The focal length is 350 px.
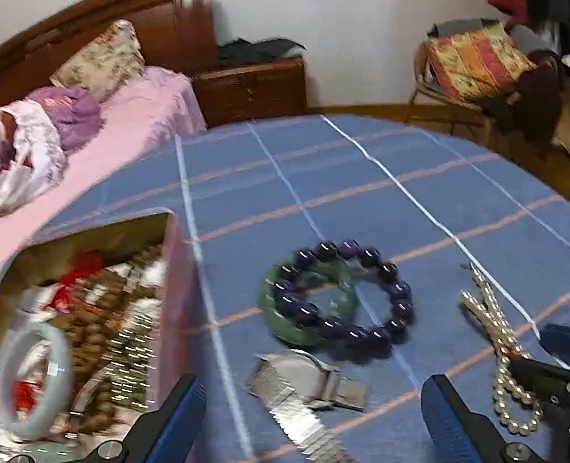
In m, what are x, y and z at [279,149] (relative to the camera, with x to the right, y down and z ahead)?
(-0.007, -0.091, 0.380)

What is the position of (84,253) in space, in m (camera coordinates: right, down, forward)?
(-0.156, 0.011, 0.241)

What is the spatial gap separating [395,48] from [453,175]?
6.447 ft

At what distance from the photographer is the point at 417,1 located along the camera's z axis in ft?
5.478

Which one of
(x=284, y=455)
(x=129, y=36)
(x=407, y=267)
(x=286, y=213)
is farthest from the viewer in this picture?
(x=129, y=36)

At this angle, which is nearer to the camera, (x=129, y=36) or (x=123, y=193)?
(x=123, y=193)

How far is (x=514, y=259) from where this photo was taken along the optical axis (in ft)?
0.722

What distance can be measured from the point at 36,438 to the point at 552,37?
6.969 feet

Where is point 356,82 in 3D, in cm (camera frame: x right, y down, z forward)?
(41.6, -94.0, 200.6)

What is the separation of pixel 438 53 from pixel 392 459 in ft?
5.095

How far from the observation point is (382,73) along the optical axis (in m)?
1.974

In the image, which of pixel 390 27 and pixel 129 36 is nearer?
pixel 129 36

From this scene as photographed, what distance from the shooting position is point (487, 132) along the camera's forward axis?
3.610 feet

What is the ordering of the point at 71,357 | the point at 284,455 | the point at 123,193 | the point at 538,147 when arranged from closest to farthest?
the point at 284,455, the point at 71,357, the point at 123,193, the point at 538,147

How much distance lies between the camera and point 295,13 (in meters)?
1.721

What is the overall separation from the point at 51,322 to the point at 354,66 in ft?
6.953

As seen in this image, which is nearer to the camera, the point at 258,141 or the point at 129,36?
the point at 258,141

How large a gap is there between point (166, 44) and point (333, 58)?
953 mm

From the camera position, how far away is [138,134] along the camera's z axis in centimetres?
99.8

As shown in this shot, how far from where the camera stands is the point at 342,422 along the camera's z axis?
150 millimetres

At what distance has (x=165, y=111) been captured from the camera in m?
1.199

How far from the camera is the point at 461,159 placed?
33.2 centimetres

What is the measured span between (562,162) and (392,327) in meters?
2.224
